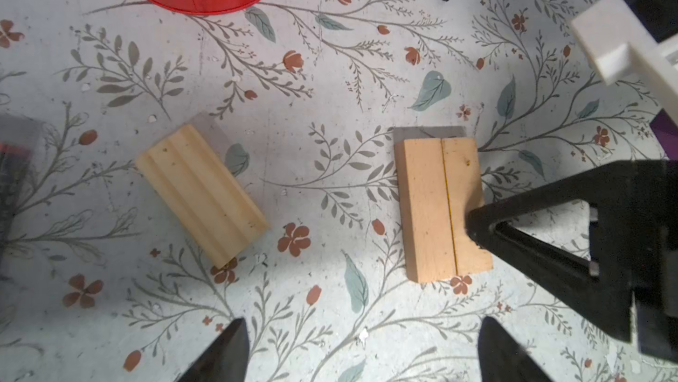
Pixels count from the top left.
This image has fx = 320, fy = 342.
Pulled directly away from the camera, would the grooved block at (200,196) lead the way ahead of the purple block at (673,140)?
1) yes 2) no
2
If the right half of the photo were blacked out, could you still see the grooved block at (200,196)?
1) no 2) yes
2
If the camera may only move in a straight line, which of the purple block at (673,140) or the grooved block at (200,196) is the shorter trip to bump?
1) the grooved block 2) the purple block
1
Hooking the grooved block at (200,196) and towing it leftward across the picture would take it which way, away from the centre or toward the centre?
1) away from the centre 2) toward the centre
1
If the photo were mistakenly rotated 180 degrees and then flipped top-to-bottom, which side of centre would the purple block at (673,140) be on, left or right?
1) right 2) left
2
